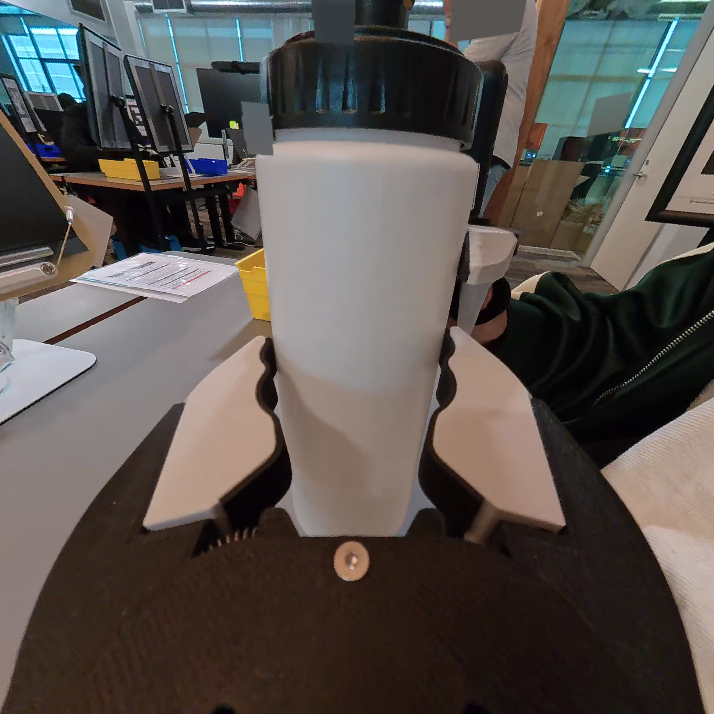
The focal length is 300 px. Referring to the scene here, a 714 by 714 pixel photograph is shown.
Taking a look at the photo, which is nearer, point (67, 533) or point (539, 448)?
point (539, 448)

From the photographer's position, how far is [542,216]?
149.30 inches

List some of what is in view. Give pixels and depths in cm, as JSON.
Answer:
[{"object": "black screw cap", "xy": [370, 92], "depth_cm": 7.2}, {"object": "yellow bin", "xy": [253, 282], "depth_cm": 48.9}, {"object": "paper sheet", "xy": [154, 274], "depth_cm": 68.0}, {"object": "white bottle", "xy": [359, 251], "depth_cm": 8.5}, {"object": "green sleeve", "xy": [598, 347], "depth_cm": 34.0}, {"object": "grey table", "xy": [116, 367], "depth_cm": 41.1}]

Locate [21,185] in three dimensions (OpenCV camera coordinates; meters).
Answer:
(-0.353, -0.180, 0.315)

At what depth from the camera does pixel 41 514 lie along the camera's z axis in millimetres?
252

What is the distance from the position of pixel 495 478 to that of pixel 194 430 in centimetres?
7.5

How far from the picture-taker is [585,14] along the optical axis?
153.67 inches

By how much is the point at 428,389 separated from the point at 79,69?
816.7cm

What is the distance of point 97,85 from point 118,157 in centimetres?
160.8

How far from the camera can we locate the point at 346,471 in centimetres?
12.7

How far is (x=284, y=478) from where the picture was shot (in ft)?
0.254

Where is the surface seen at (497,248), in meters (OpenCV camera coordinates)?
(0.054, -0.041, 0.115)

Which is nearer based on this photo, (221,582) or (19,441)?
(221,582)

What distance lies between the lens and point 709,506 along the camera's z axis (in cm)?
19.4

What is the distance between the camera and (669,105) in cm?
261.9

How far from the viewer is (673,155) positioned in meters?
2.497

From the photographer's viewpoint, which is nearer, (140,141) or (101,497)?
(101,497)

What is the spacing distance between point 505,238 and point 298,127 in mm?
91
